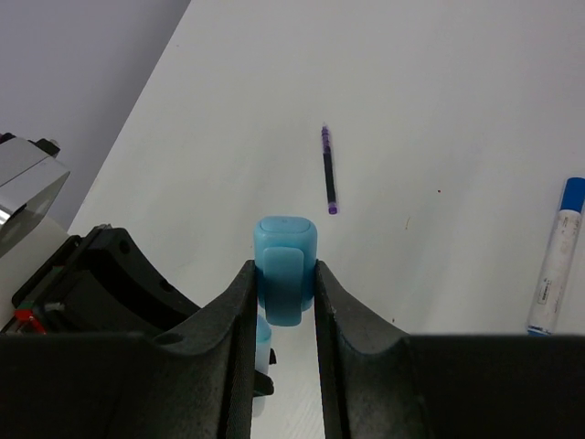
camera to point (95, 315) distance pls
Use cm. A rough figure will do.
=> 16cm
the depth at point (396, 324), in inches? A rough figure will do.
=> 13in
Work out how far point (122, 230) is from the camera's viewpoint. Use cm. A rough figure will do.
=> 19cm
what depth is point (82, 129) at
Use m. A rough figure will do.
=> 0.63m
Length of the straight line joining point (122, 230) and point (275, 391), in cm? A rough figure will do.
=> 26cm
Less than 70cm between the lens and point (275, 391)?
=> Yep
